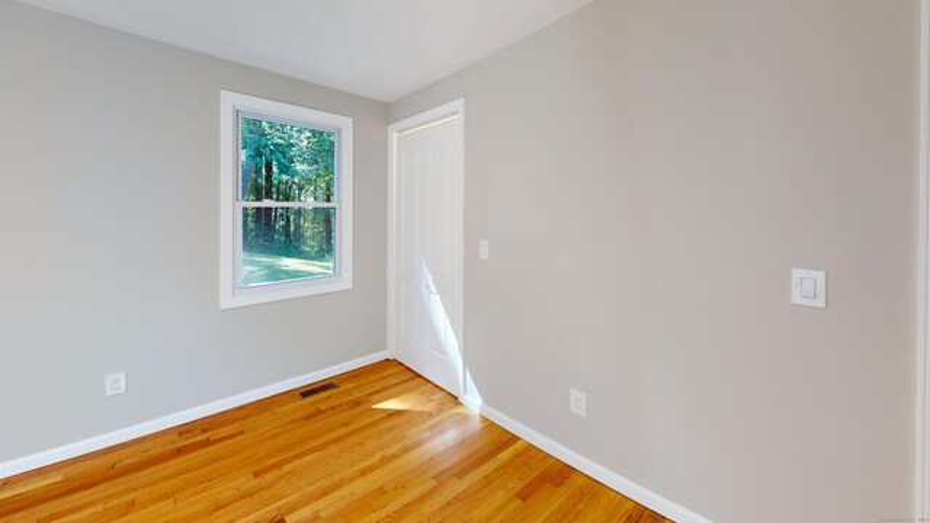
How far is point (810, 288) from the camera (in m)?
1.26
